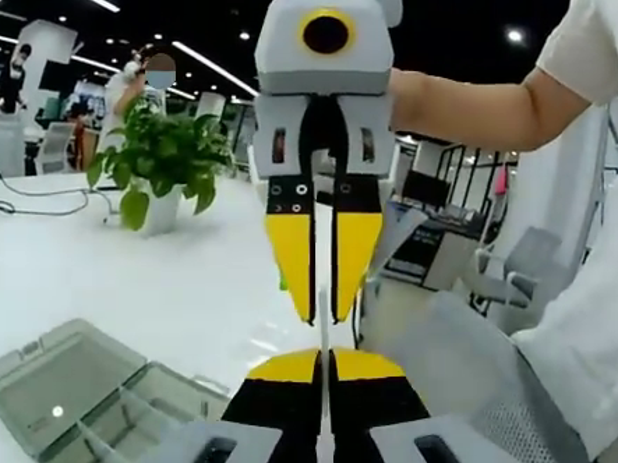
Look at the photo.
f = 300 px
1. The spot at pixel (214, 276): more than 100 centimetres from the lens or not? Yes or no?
No.
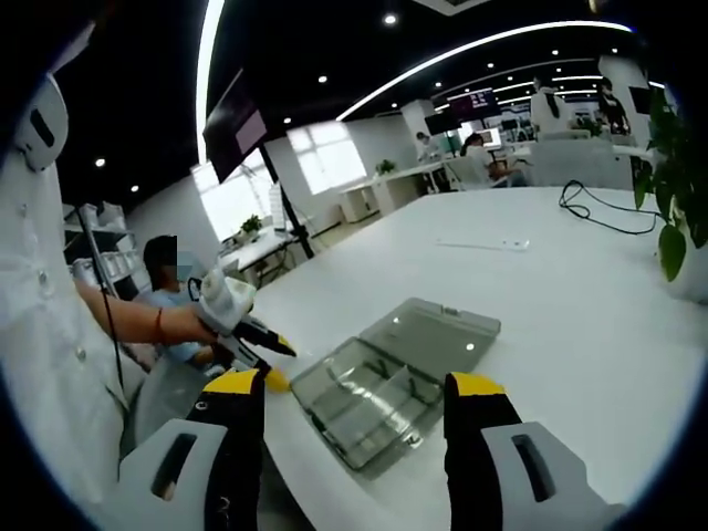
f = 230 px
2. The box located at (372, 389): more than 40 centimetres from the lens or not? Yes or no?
No.
